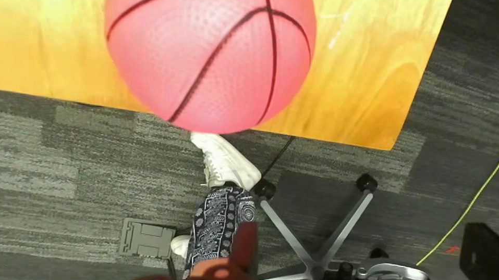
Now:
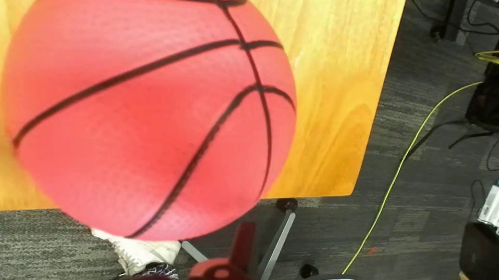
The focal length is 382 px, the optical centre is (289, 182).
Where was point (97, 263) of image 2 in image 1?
[188, 206]
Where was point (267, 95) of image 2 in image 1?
[275, 17]
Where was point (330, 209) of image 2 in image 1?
[411, 198]
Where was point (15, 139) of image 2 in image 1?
[107, 35]
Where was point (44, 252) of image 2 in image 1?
[149, 187]
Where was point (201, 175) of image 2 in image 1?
[217, 70]
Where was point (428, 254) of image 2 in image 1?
out of view
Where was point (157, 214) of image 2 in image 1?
[186, 97]
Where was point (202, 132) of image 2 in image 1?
[219, 37]
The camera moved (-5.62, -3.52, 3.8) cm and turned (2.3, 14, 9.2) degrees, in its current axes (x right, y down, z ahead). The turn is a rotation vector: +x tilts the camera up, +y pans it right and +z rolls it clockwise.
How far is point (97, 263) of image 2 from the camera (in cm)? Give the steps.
Match in image 1: (188, 206)
Lens distortion: small
Corrected for the turn = (188, 206) rotated by (-2.3, -14, -9.2) degrees = (86, 250)
Disparity in y = 250 - 263 = -13 px
Pixels from centre = 250 - 182 = 68 px
Depth = (focal length · move down - pixels from centre · move ahead) / disparity = (382 · (-3.52) - 68 · 3.8) / (-13) = (-1344.64 - 258.4) / (-13) = -1603.04 / (-13) = 123.3 cm
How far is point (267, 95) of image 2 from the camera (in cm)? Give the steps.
Match in image 1: (275, 17)
Lens distortion: small
Corrected for the turn = (275, 17) rotated by (-2.3, -14, -9.2) degrees = (154, 40)
Disparity in x = 154 - 267 = -113 px
Pixels from centre = 154 - 289 = -135 px
Depth = (focal length · move right - pixels from centre · move ahead) / disparity = (382 · (-5.62) - (-135) · 3.8) / (-113) = (-2146.84 - (-513)) / (-113) = -1633.84 / (-113) = 14.5 cm
